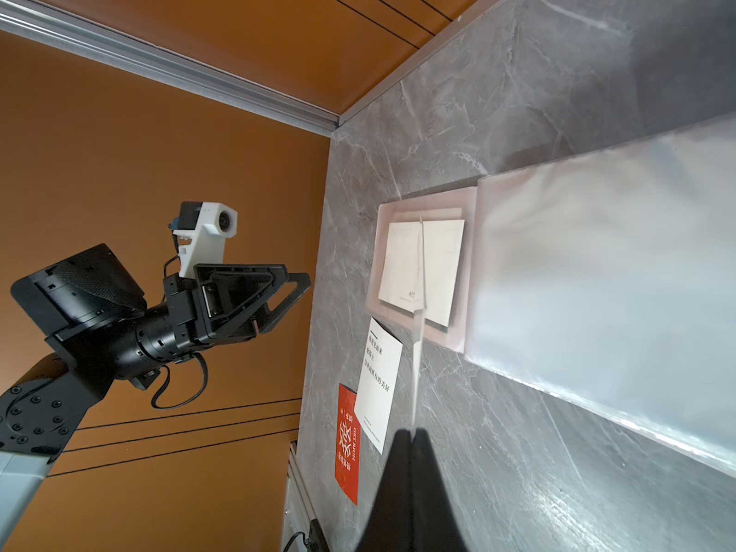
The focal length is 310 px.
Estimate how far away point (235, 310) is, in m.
0.282
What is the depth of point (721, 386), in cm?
13.9
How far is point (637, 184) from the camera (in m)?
0.170
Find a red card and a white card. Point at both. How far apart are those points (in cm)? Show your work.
Red card: pixel (348, 424), depth ~ 49.1 cm
White card: pixel (382, 346), depth ~ 42.2 cm
Offset across the image ~ 14.5 cm
Depth offset = 49.1 - 42.2 = 6.9 cm
Distance = sqrt(offset across the image**2 + depth offset**2) = sqrt(14.5**2 + 6.9**2) = 16.1 cm
